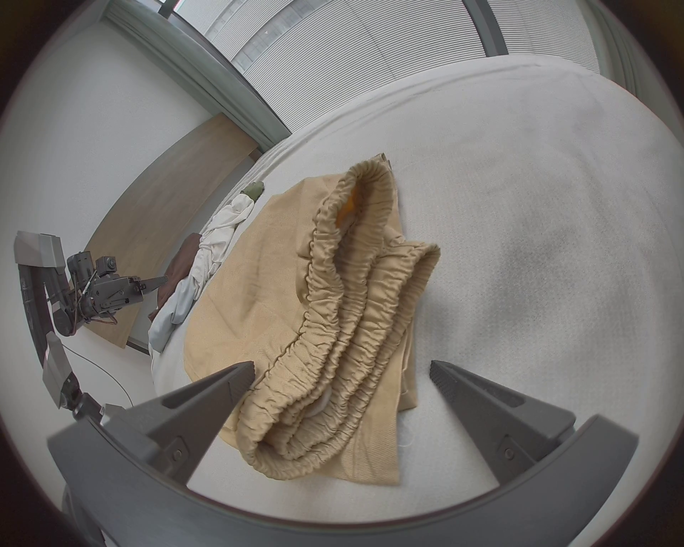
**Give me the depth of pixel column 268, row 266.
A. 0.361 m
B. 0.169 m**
B.

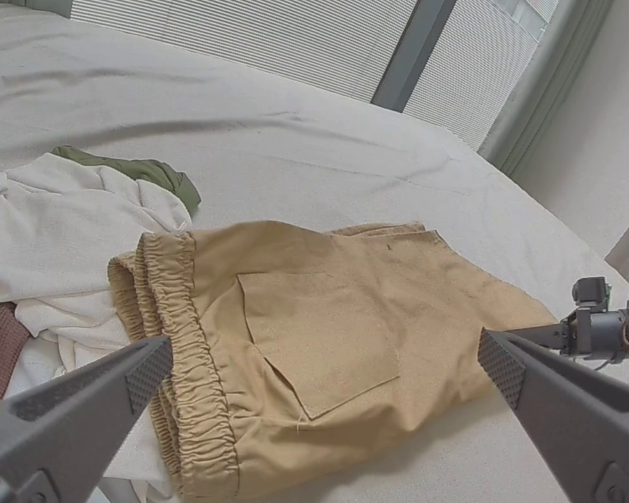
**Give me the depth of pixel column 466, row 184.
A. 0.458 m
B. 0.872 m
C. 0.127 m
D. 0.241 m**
B.

